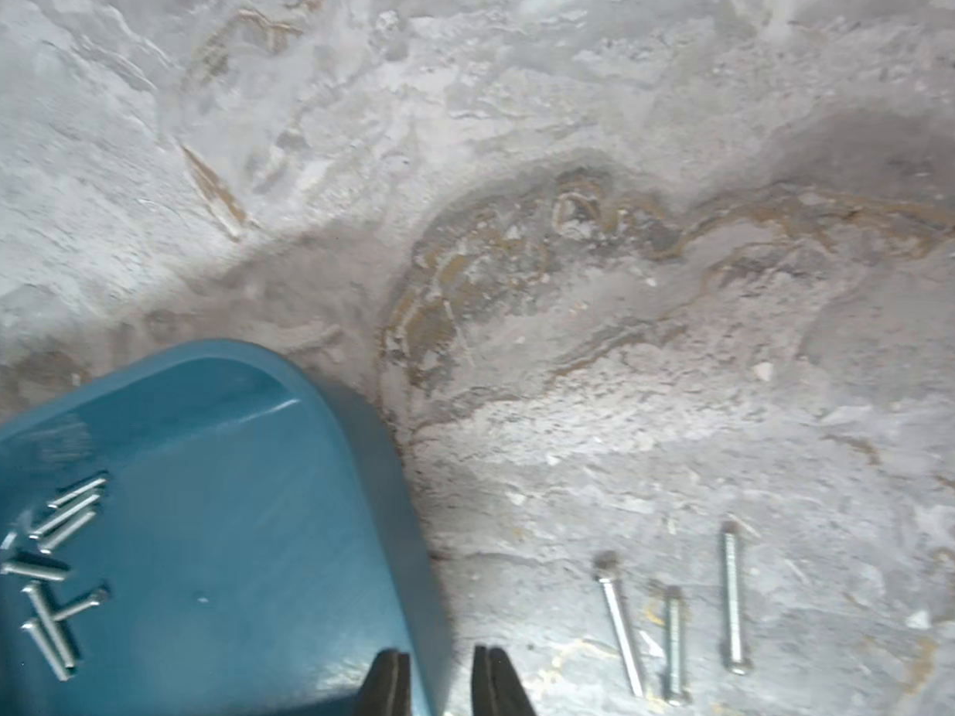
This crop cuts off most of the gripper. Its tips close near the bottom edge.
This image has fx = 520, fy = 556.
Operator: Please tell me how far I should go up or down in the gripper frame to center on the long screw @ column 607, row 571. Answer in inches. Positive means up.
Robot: -2.2
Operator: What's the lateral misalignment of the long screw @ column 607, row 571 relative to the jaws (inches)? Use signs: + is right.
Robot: +2.3
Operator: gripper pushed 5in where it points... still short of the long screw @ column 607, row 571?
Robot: No
